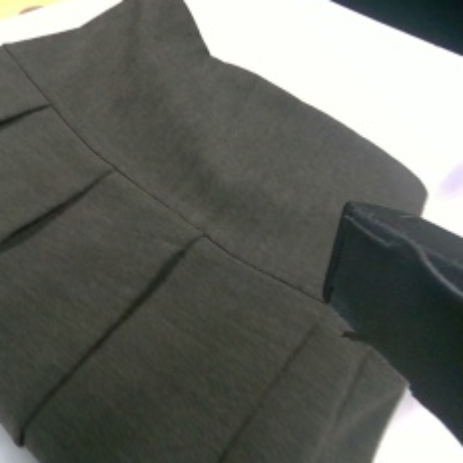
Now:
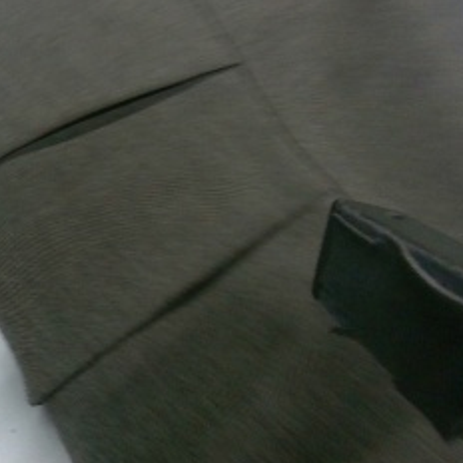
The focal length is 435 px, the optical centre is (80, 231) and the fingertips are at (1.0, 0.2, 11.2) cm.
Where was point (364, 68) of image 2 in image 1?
[130, 100]
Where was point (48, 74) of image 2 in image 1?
out of view
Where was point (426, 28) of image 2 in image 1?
[162, 73]
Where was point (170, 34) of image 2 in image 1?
[4, 91]
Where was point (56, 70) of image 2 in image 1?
out of view
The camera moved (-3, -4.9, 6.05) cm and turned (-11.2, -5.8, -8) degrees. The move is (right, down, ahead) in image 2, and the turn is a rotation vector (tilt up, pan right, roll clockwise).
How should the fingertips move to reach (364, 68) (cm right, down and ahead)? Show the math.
Match in image 1: (130, 100)
Lens distortion: small
Corrected for the turn = (130, 100) rotated by (11.2, 5.8, 8) degrees = (208, 9)
Parallax in x = 208 - 364 = -156 px
Pixels from centre = 208 - 80 = 128 px
Depth = (focal length * move right - pixels from centre * move ahead) / parallax = (435 * (-3) - 128 * 6.05) / (-156) = (-1305 - 774.4) / (-156) = -2079.4 / (-156) = 13.3 cm
Right of the camera ~ 8.8 cm
Down from the camera ~ -5.1 cm
From the fingertips = (right, down, depth) - fingertips = (8.8, -5.1, 13.3) - (1.0, 0.2, 11.2) = (7.8, -5.3, 2.1) cm
Would the fingertips close on that exact spot? no
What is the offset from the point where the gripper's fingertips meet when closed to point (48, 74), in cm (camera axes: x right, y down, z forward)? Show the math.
Match in image 1: out of view, so can't triangulate
Depth ~ 12.0 cm
Right of the camera = (x - centre x) * depth / focal length = (48 - 80) * 12.0 / 435 = -0.9 cm
Down from the camera = (y - centre y) * depth / focal length = (74 - 231) * 12.0 / 435 = -4.3 cm
From the fingertips = (right, down, depth) - fingertips = (-0.9, -4.3, 12.0) - (1.0, 0.2, 11.2) = (-1.9, -4.5, 0.8) cm
Would the fingertips close on that exact spot? no
